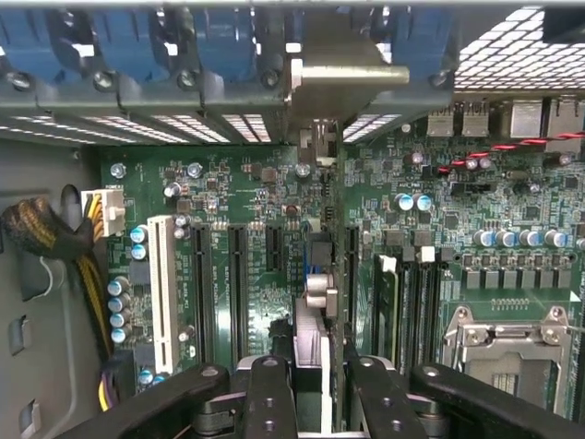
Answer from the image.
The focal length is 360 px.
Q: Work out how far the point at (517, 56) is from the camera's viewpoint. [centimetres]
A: The camera is 11.6cm from the point at (517, 56).
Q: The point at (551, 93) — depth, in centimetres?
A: The point at (551, 93) sits about 16.2cm away.
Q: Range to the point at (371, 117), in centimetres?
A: Around 11.0cm.
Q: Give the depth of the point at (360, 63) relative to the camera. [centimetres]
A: Looks like 7.5cm.
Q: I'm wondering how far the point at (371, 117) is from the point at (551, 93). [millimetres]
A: Roughly 109mm.
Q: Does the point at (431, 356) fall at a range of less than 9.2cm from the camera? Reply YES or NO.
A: NO
